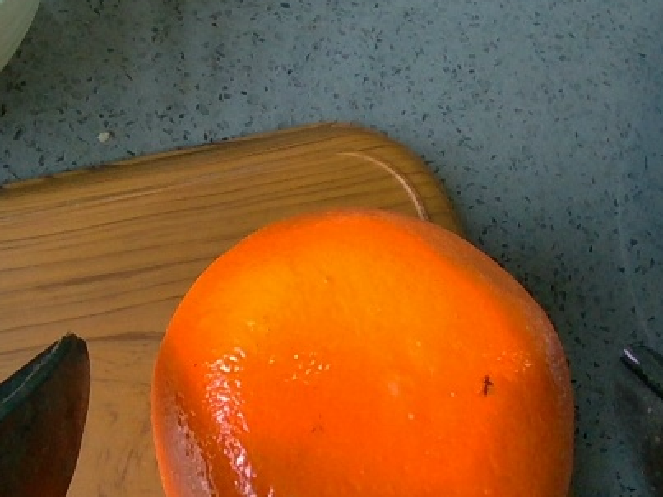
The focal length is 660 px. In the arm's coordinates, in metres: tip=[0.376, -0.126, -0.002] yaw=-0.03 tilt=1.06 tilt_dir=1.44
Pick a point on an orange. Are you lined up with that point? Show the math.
Orange: pixel (362, 400)
Spot straight below the gripper: (346, 359)
Gap right in the picture: about 0.000 m
Gap up in the picture: about -0.008 m
Picture right, in the arm's axes = (cos(yaw), sin(yaw)) = (cos(-0.03), sin(-0.03)) = (1.000, -0.030)
Picture up, in the arm's axes = (-sin(yaw), cos(yaw)) = (0.030, 1.000)
Move = gap right * picture right + gap up * picture up = 0.000 * (1.000, -0.030) + (-0.008) * (0.030, 1.000) = (0.000, -0.008) m
Goal = tip + move = (0.376, -0.126) + (0.000, -0.008) = (0.376, -0.134) m
Length of the move = sqrt(0.000^2 + (-0.008)^2) = 0.008 m
Lined up (within 0.02 m)? 0.008 < 0.02, so yes
